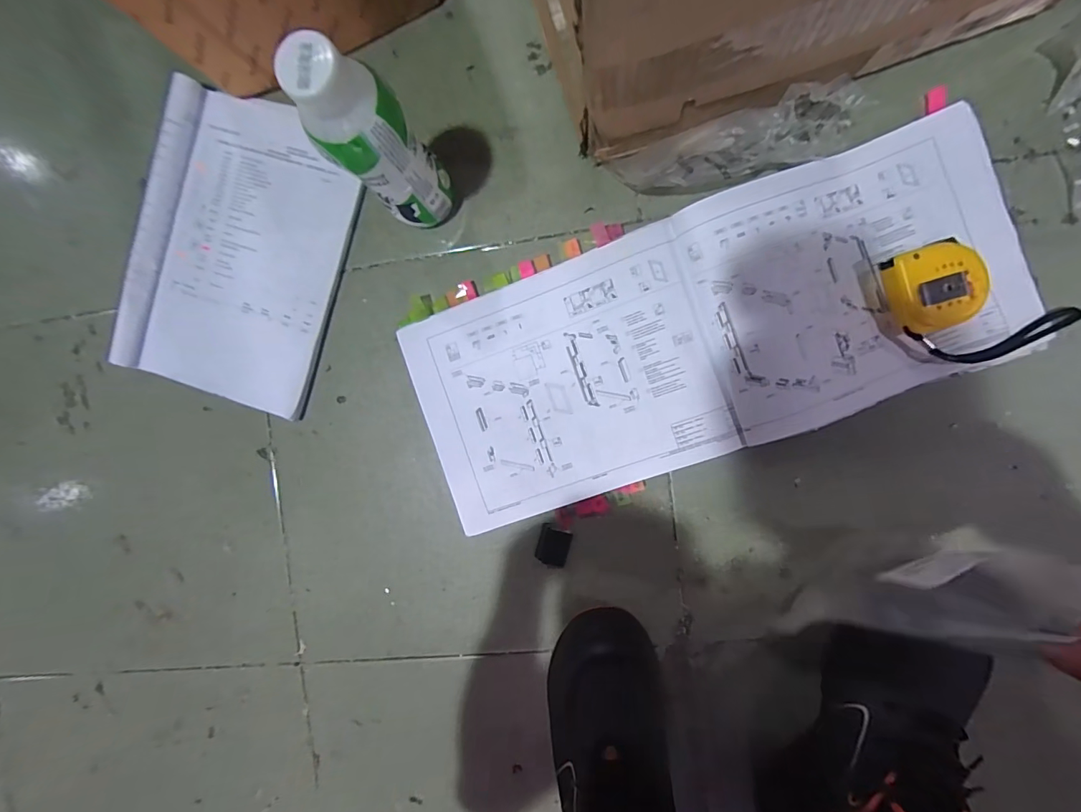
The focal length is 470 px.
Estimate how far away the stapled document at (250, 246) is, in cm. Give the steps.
Endpoints: (276, 101), (197, 389)
Actual span: about 30.0 cm
Span in pixels = sqrt((276 - 197)^2 + (389 - 101)^2) = 299 px
Distance from the camera = focal length * actual span / span in pixels = 470 * 30.0 / 299 = 47.2 cm
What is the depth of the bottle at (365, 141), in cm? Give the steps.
Endpoints: (278, 44), (451, 215)
Actual span: about 19.0 cm
Span in pixels = sqrt((451 - 278)^2 + (215 - 44)^2) = 243 px
Distance from the camera = focal length * actual span / span in pixels = 470 * 19.0 / 243 = 36.7 cm
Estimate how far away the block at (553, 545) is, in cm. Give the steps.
Endpoints: (555, 524), (544, 564)
Actual span: about 4.1 cm
Span in pixels = sqrt((555 - 544)^2 + (564 - 524)^2) = 41 px
Distance from the camera = focal length * actual span / span in pixels = 470 * 4.1 / 41 = 47.0 cm
